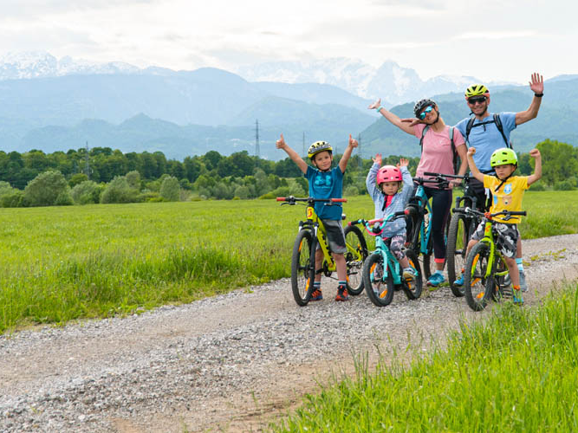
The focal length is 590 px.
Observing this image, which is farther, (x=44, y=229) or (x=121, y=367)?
(x=44, y=229)

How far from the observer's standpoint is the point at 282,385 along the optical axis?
5.05 meters

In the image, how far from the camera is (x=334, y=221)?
8813 mm

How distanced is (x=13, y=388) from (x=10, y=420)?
896 millimetres

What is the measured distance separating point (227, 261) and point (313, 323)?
3923mm

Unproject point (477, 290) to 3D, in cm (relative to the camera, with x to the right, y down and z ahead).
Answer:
(238, 94, 758)

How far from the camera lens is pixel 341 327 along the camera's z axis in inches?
272

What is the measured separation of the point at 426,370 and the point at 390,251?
398 centimetres

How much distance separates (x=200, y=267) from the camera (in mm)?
10432

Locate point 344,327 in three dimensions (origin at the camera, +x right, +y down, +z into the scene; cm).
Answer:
(64, 130, 691)

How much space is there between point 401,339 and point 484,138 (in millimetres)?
3840

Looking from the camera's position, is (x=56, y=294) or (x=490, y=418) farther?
(x=56, y=294)

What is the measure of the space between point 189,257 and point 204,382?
5446mm

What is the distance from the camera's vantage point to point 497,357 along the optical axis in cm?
440

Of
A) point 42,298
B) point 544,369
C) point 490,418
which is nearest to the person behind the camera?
point 490,418

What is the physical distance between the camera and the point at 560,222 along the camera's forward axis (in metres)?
18.8

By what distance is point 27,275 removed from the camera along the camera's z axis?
9.06 metres

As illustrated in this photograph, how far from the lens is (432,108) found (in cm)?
871

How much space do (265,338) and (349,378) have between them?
2296 mm

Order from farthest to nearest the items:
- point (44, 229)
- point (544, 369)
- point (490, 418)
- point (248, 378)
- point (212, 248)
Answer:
1. point (44, 229)
2. point (212, 248)
3. point (248, 378)
4. point (544, 369)
5. point (490, 418)

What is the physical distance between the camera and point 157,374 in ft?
17.8

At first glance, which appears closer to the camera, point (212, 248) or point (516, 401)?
point (516, 401)

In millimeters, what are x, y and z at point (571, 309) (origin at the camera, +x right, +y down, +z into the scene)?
(2422, 800, 5173)
